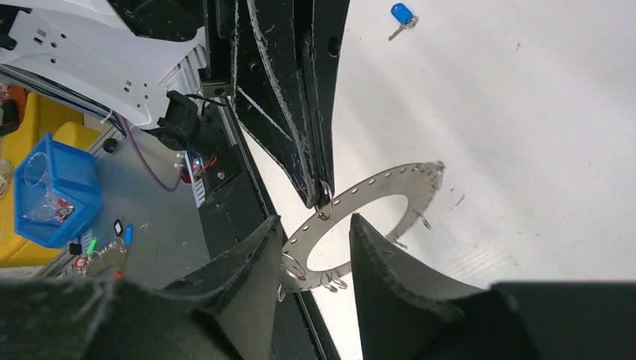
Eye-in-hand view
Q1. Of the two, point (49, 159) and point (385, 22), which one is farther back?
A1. point (49, 159)

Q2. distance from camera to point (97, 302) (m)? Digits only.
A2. 0.032

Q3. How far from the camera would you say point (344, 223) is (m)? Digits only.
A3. 0.456

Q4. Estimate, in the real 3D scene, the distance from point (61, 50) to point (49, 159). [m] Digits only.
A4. 0.479

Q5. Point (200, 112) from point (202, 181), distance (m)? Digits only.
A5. 0.164

